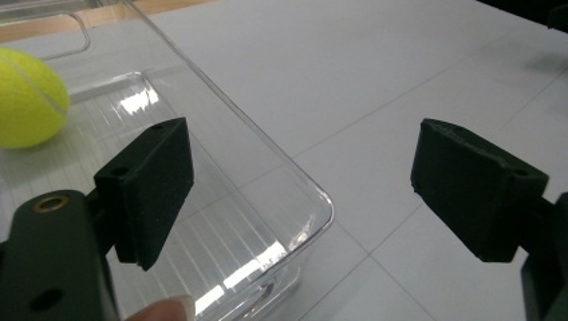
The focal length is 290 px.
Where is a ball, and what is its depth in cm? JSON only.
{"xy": [27, 100], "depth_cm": 18.2}
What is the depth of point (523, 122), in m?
0.30
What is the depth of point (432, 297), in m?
0.17
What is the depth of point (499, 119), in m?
0.30
